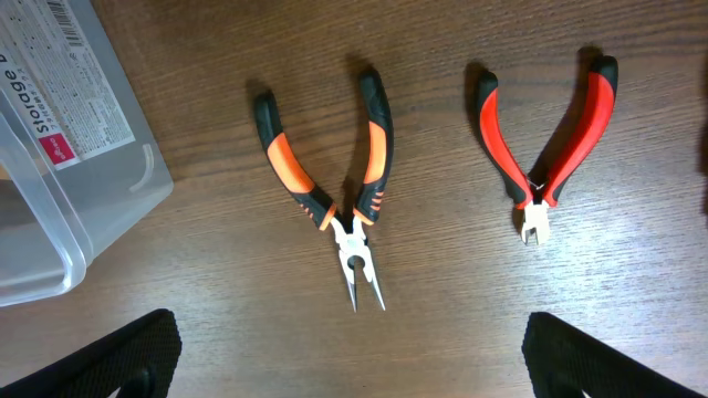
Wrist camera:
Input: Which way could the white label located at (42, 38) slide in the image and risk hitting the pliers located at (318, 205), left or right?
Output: Right.
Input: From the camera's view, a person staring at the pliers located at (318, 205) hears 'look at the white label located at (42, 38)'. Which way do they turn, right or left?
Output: Left.
